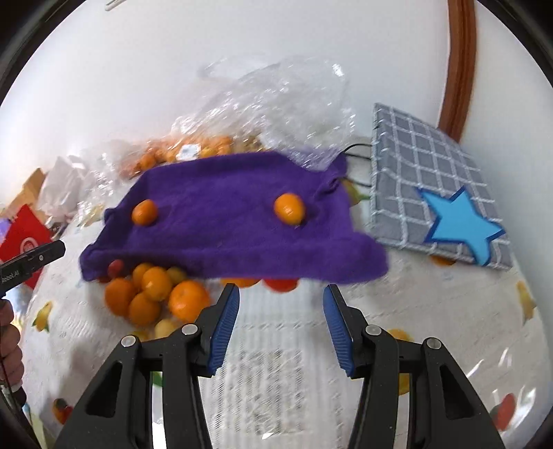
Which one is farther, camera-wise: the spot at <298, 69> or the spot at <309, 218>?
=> spot at <298, 69>
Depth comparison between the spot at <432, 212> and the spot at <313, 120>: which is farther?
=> spot at <313, 120>
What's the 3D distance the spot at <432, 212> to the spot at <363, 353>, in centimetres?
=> 26
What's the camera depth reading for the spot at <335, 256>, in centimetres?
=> 19
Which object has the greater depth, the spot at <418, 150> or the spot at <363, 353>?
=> spot at <418, 150>
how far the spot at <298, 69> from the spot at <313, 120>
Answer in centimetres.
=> 12
